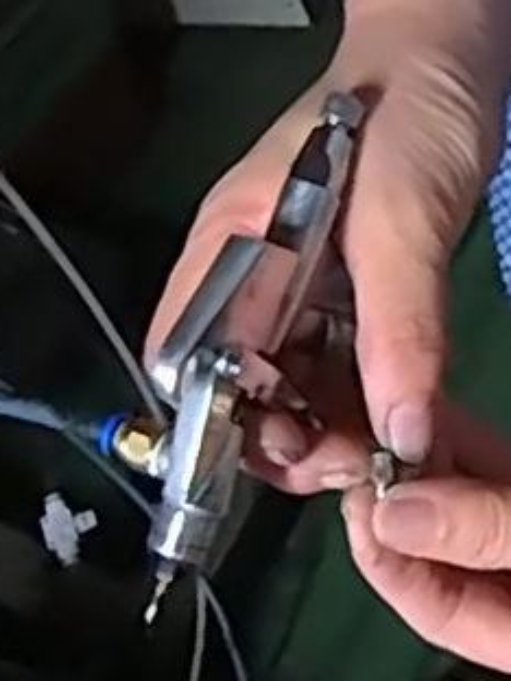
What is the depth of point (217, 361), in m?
0.265
